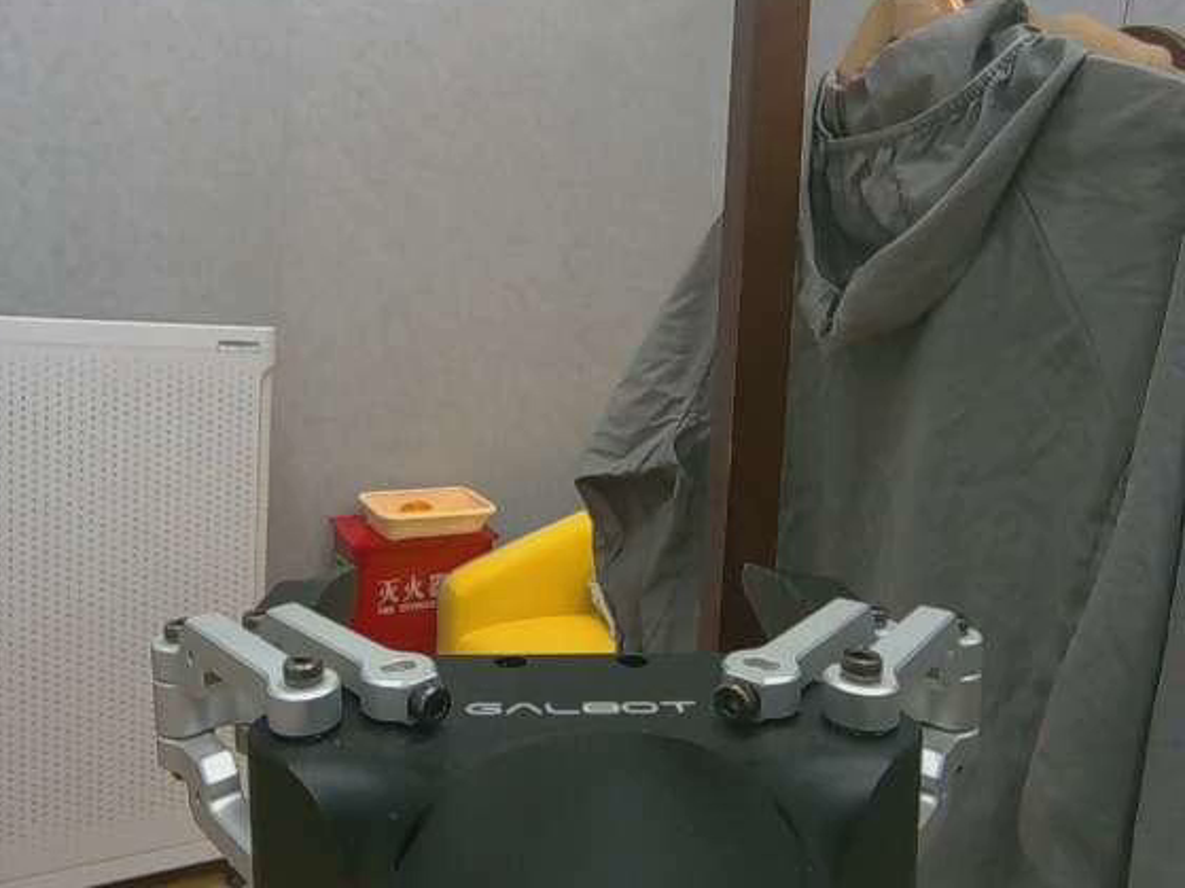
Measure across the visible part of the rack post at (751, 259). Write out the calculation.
True size ~ 4.4 cm
Edge pixels: (723, 257), (793, 262)
Size in the image = sqrt((793 - 723)**2 + (262 - 257)**2) = 70 px
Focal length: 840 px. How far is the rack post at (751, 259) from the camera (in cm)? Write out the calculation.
Distance = focal length * true size / size in the image = 840 * 4.4 / 70 = 52.8 cm
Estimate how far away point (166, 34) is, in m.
1.730
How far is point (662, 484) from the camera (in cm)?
70.9
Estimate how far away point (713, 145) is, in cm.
237.8
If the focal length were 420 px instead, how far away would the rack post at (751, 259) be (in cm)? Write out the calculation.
Distance = focal length * true size / size in the image = 420 * 4.4 / 70 = 26.4 cm
